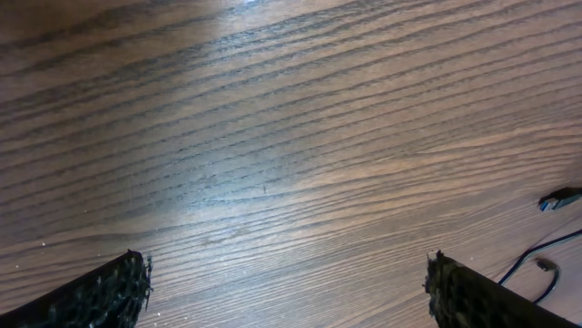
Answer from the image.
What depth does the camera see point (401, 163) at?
Approx. 203 millimetres.
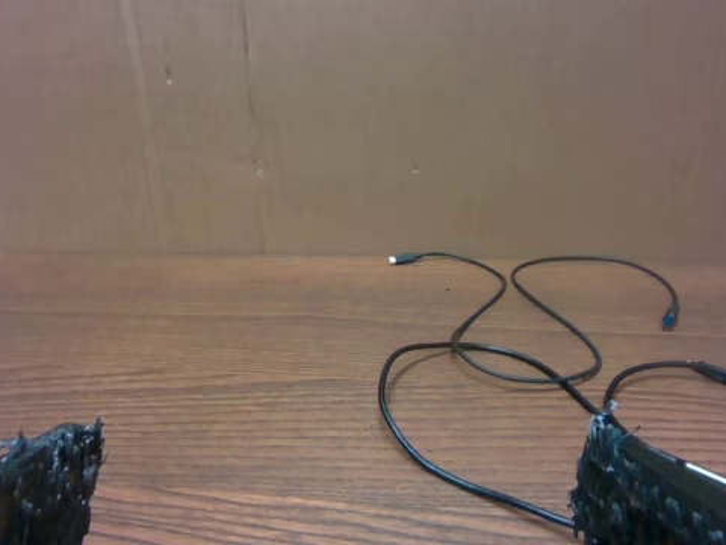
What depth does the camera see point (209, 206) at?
Approx. 631 millimetres.
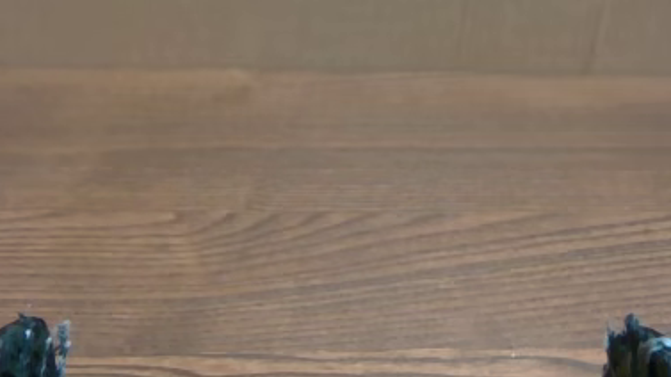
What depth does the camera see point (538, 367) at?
Approx. 302 millimetres.
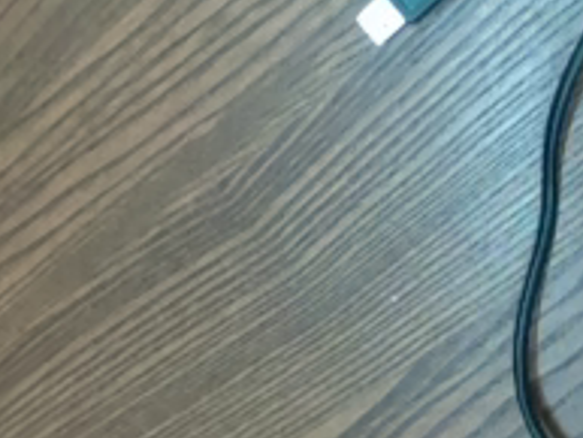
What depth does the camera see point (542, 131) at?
Approx. 308 millimetres.
